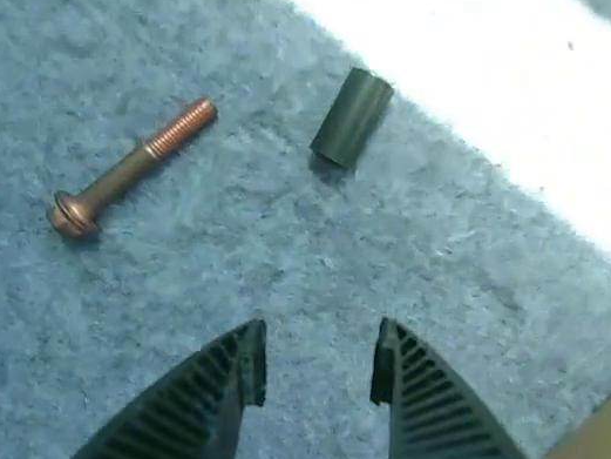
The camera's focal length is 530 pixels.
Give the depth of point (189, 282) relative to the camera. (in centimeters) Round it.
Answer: ~21 cm
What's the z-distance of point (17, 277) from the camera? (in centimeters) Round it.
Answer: ~21 cm
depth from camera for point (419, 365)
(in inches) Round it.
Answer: ~4 in
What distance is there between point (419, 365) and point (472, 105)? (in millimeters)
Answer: ~126 mm
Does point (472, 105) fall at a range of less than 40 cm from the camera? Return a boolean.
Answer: true
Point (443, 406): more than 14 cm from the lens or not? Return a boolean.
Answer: false
